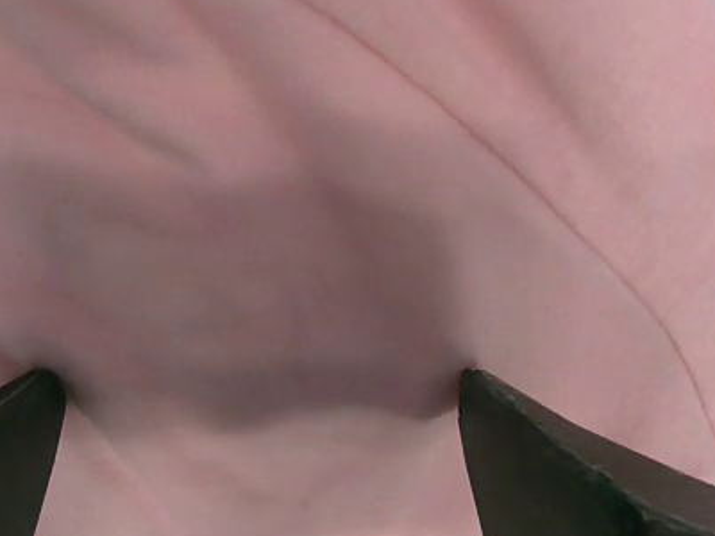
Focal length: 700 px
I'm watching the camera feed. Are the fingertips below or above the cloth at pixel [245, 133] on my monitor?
The fingertips appear below the cloth at pixel [245, 133] in the picture.

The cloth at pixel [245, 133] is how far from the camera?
Somewhere near 12.5 centimeters.

